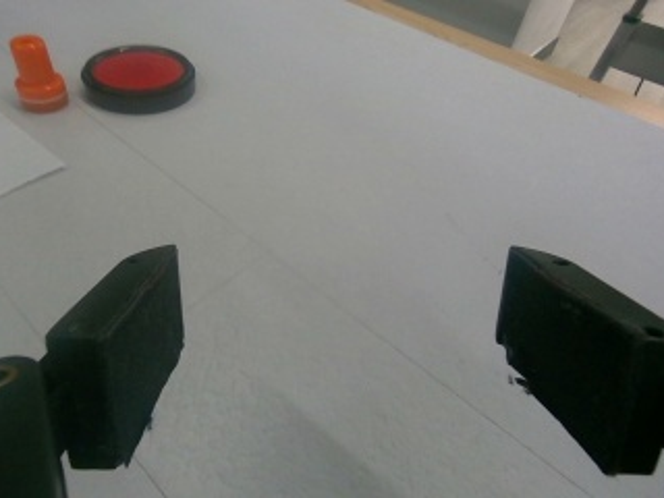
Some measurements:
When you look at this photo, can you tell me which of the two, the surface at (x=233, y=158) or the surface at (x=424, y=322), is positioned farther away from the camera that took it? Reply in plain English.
The surface at (x=233, y=158) is farther.

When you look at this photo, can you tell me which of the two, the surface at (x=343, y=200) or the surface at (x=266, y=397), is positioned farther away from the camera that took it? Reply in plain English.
The surface at (x=343, y=200) is farther.

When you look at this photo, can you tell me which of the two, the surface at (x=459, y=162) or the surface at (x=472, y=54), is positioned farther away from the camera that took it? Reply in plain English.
The surface at (x=472, y=54) is farther.

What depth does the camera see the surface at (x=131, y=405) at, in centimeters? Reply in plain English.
6.9 cm, roughly.

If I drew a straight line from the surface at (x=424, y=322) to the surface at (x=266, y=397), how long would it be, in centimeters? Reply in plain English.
Just about 7.1 cm.

